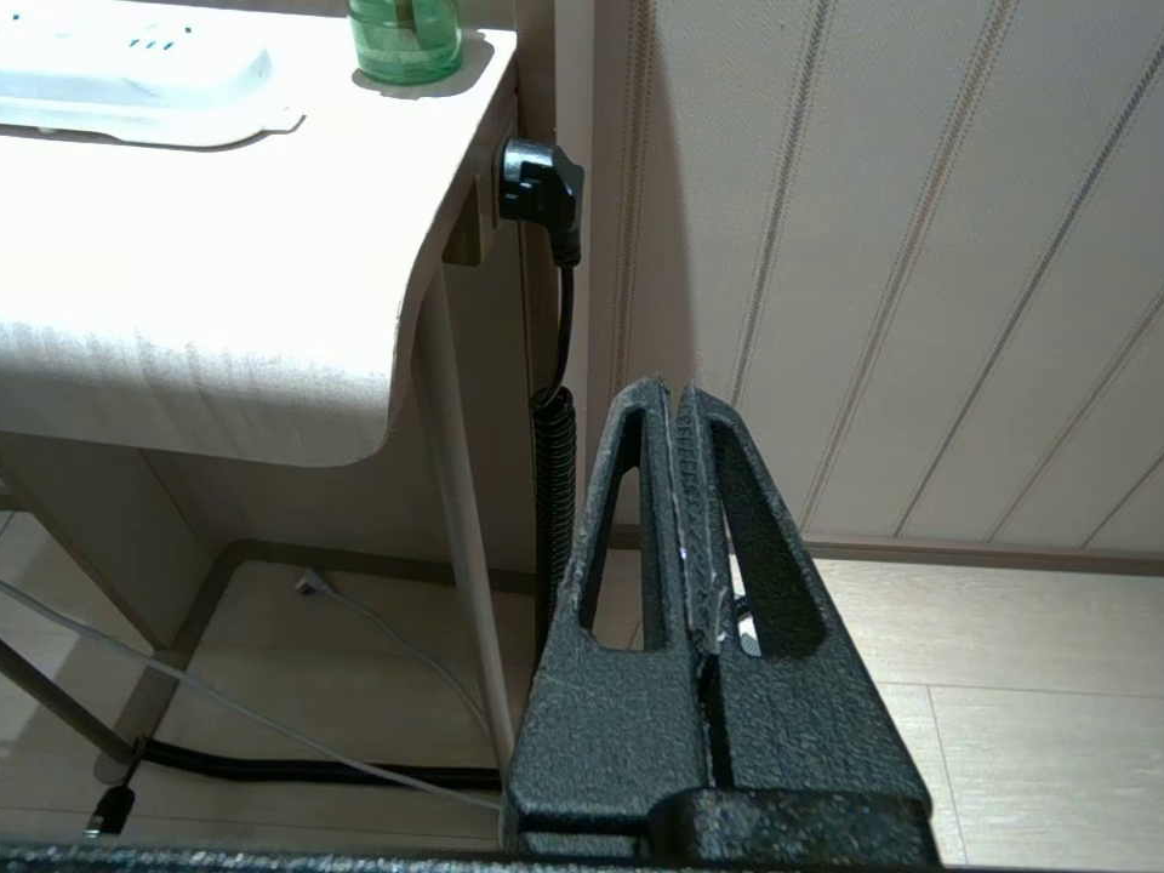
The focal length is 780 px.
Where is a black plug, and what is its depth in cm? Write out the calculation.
Location: (540, 173)
Endpoints: (499, 200), (579, 204)
Apparent size = √((579 - 499)² + (204 - 200)²) = 80 px
Real size ≈ 3.3 cm
Depth = focal length × real size / apparent size = 780 × 3.3 / 80 = 32.2 cm
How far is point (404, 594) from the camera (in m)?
0.966
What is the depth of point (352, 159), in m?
0.268
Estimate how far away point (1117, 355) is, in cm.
68.5
